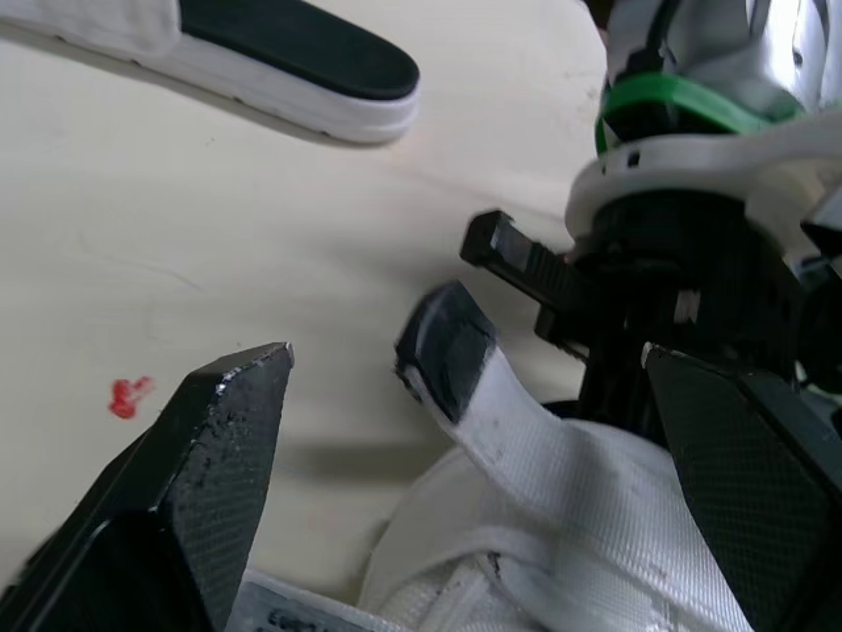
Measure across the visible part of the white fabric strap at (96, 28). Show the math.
Physical span ~ 5.9 cm
Edge pixels: (36, 28), (179, 28)
Apparent span = 179 - 36 = 143 px
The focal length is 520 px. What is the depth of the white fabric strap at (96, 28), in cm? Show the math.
Distance = focal length * physical span / apparent span = 520 * 5.9 / 143 = 21.5 cm
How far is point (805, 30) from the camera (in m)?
0.149
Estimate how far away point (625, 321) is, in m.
0.147
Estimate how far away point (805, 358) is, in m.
0.131
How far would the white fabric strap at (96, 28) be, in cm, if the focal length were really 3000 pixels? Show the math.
Distance = focal length * physical span / apparent span = 3000 * 5.9 / 143 = 123.8 cm
